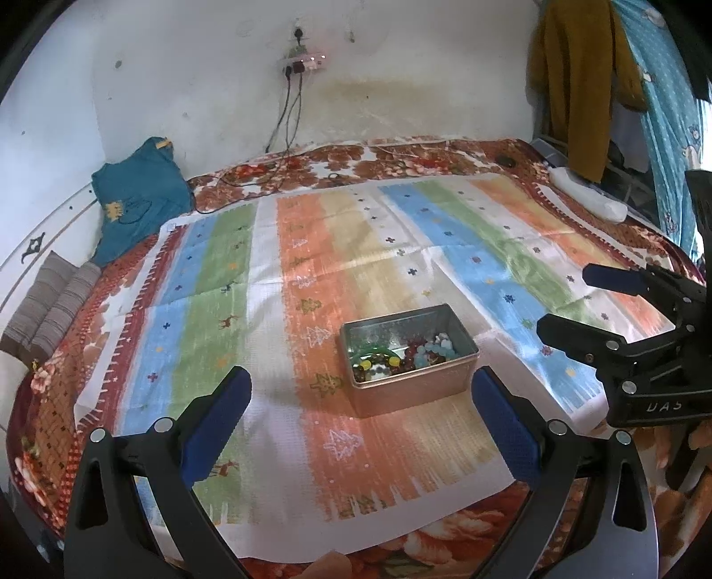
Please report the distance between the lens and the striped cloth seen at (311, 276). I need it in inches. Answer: 19.3 in.
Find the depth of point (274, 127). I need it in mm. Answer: 919 mm.
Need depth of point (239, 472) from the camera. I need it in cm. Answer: 22.5 cm.
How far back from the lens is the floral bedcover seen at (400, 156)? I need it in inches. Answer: 38.1 in.
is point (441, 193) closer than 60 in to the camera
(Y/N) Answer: Y.
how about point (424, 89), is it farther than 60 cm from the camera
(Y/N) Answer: Y.
